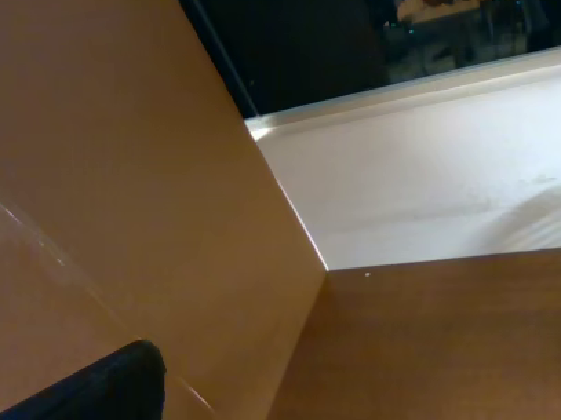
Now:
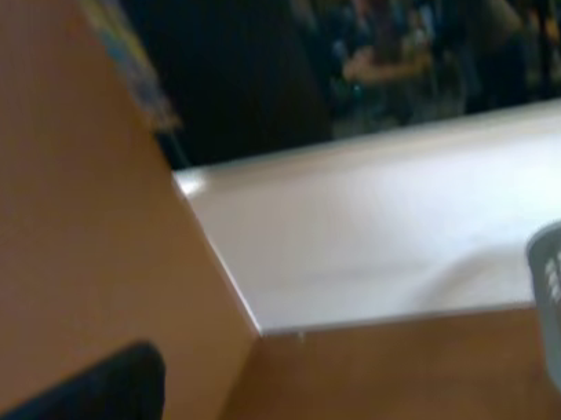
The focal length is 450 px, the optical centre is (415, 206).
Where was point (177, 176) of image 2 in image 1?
[247, 124]
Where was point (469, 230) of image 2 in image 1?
[535, 172]
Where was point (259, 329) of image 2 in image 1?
[328, 270]
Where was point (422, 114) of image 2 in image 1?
[486, 52]
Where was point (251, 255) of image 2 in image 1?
[319, 199]
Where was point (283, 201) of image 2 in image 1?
[348, 146]
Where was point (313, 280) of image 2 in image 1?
[378, 223]
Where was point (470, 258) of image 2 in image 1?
[535, 200]
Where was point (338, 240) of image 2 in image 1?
[402, 184]
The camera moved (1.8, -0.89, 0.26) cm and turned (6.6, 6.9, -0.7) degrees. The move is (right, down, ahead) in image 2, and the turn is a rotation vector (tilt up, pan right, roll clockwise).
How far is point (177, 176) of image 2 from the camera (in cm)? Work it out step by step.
In image 1: (247, 124)
Lens distortion: small
With the camera's turn undone = (247, 124) rotated by (-6.6, -6.9, 0.7) degrees = (186, 171)
Parallax in x = 186 - 177 = 9 px, too small to triangulate
Depth by eye ≈ 82.1 cm
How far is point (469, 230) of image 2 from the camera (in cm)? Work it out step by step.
In image 1: (535, 172)
Lens distortion: small
With the camera's turn undone = (535, 172) rotated by (-6.6, -6.9, 0.7) degrees = (478, 225)
Parallax in x = 478 - 469 = 9 px, too small to triangulate
Depth by eye ≈ 81.6 cm
